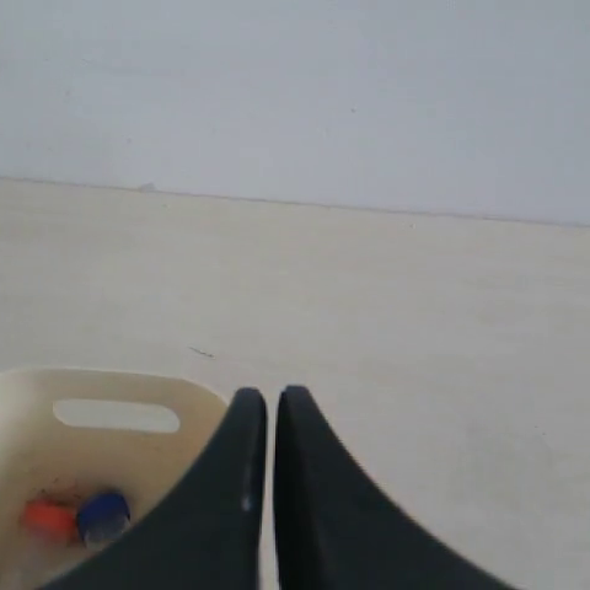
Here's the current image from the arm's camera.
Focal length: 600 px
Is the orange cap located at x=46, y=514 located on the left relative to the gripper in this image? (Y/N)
Y
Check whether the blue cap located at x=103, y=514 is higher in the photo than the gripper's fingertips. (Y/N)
N.
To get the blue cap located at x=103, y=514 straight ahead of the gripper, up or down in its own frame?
Shift down.
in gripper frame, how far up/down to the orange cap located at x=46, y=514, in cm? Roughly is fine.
Move 22 centimeters down.
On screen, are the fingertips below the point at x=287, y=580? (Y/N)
N.
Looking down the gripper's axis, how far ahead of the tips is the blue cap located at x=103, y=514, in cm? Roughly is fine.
Still 23 centimeters.
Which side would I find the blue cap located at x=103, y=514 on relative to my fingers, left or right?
That's left.
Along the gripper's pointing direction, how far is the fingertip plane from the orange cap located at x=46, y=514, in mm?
224 millimeters in the pointing direction.
